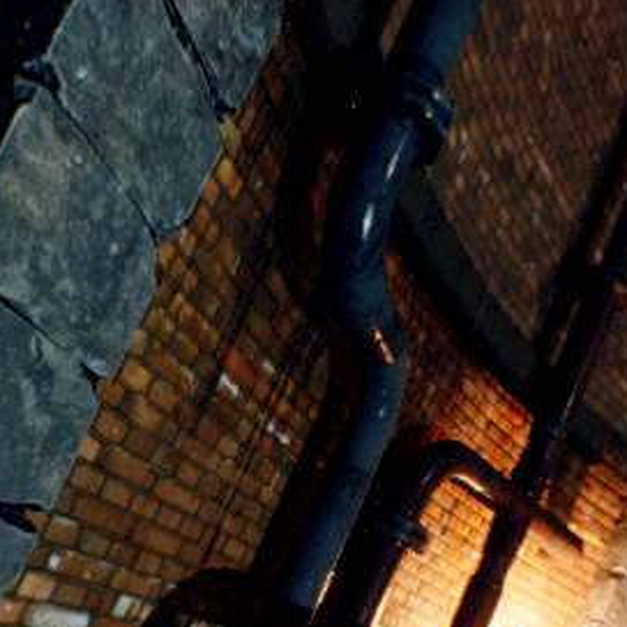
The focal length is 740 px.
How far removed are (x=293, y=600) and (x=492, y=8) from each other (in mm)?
3049

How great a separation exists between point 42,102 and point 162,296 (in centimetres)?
96

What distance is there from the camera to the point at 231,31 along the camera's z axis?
2060mm

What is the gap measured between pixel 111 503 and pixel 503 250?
10.2 ft

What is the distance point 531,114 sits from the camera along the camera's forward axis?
4733 millimetres

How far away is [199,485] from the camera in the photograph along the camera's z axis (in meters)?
2.78

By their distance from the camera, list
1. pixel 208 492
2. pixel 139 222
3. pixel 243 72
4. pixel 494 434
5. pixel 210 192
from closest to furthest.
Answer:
pixel 139 222 → pixel 243 72 → pixel 210 192 → pixel 208 492 → pixel 494 434

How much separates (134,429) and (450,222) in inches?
93.4

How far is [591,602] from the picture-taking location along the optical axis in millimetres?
5390

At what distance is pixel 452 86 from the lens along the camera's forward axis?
13.0ft

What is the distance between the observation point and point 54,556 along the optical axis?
7.00 feet

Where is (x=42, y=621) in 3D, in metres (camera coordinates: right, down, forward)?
(-0.87, 0.97, 2.13)

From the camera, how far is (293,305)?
3.14 metres

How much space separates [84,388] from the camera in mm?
1806

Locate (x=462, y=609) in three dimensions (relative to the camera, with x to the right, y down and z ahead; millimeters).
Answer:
(869, 1742, 4167)

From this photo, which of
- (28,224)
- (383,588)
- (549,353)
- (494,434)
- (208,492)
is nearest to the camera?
(28,224)

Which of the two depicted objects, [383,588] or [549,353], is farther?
[549,353]

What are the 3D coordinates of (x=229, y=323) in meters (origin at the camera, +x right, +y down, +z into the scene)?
(-0.32, 0.06, 2.75)

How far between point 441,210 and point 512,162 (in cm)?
98

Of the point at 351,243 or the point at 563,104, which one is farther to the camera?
the point at 563,104

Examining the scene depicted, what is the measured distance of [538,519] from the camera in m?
4.43

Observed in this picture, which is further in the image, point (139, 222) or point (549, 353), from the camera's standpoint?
point (549, 353)

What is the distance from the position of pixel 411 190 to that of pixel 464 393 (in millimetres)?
1469
